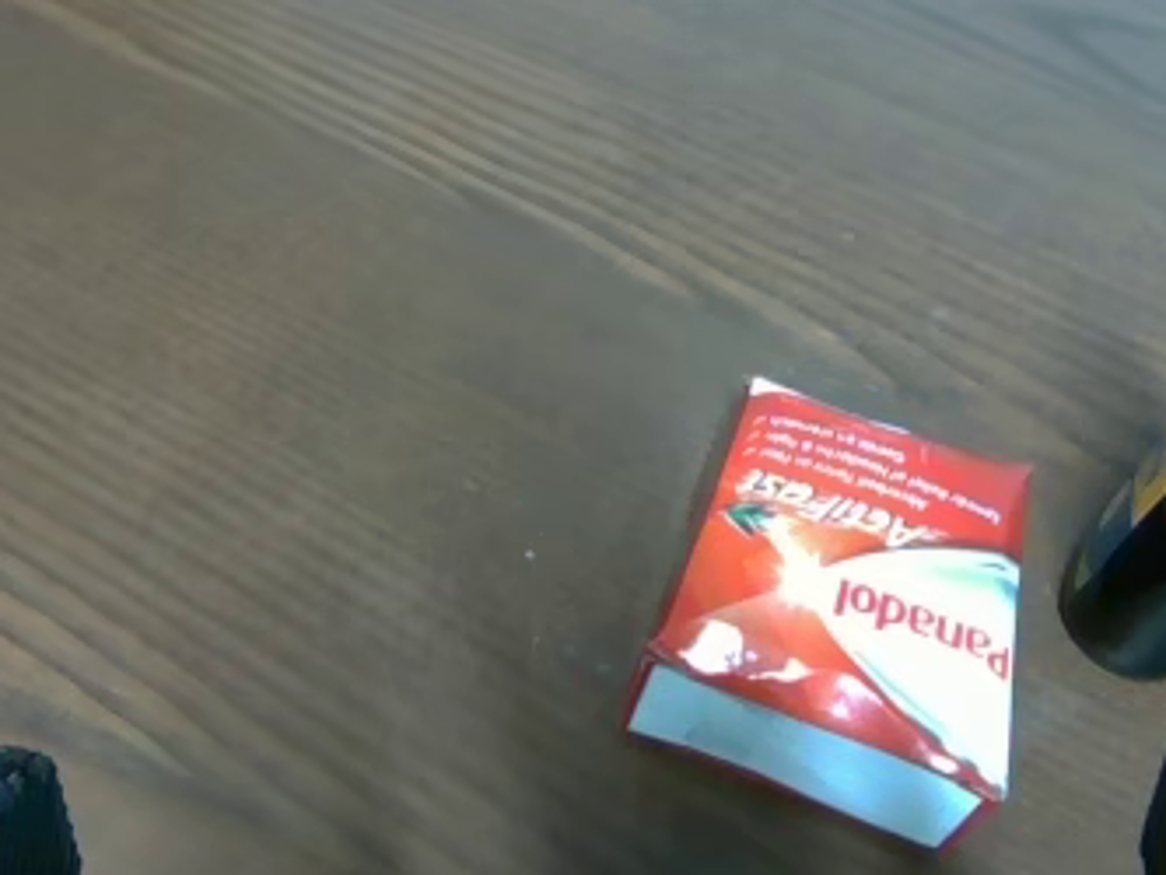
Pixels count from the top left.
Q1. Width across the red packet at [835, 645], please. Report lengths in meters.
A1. 0.067

